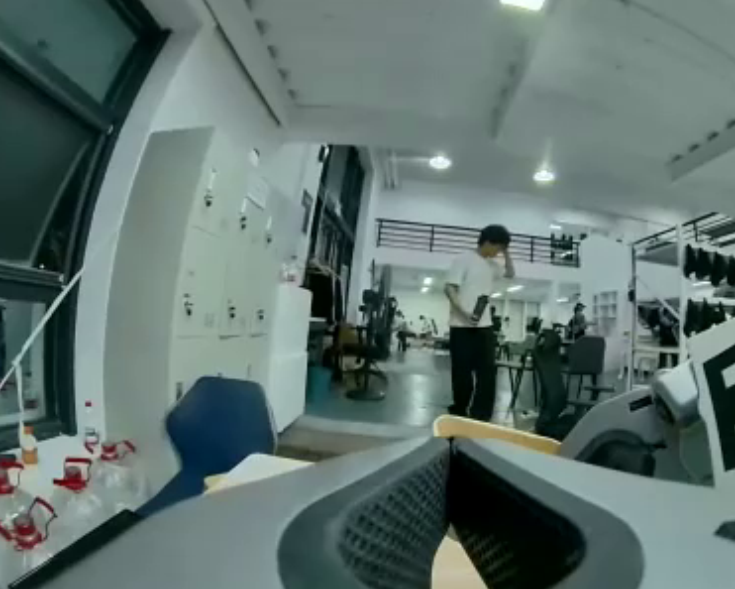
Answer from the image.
Prompt: Find the depth of the point at (210, 76). In m, please. Leave out the unit.
Response: 1.71

Prompt: Tell me: the point at (607, 40) or the point at (308, 411), which is nearer the camera?
Response: point at (607, 40)

Prompt: Say whether the point at (438, 258) sits closer to the lens than the point at (319, 78) does.
Response: No.

Prompt: How far into the scene is the point at (220, 133), counting from the camera (m)? Leave out the unit.
Response: 1.34

